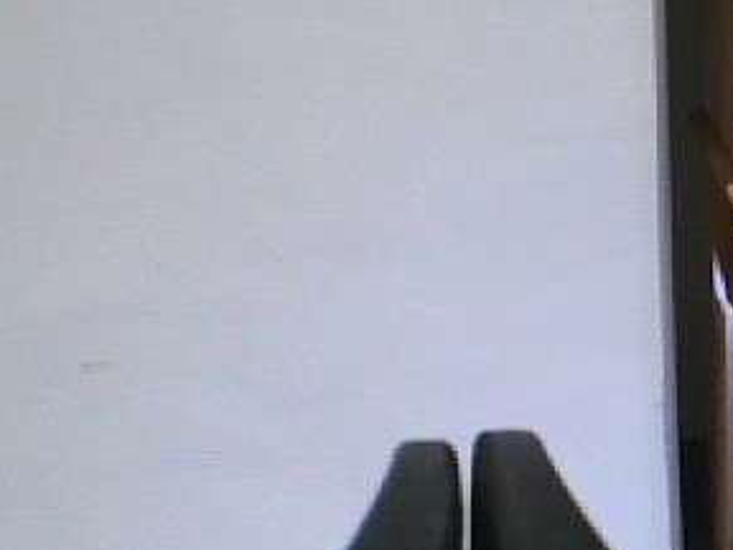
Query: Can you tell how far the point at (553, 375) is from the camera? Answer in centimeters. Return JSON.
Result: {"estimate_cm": 97.8}
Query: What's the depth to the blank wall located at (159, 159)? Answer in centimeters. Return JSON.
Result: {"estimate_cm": 93.9}
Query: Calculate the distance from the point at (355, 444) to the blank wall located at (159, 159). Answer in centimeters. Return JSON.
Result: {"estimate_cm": 27.3}
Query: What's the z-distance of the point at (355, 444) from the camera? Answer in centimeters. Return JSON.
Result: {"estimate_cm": 101.6}
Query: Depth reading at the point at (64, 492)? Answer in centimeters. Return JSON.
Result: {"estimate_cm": 105.3}
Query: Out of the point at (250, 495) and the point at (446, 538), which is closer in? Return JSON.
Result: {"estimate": "point at (446, 538)"}
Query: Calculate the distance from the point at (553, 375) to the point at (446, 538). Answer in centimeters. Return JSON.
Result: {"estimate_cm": 89.3}
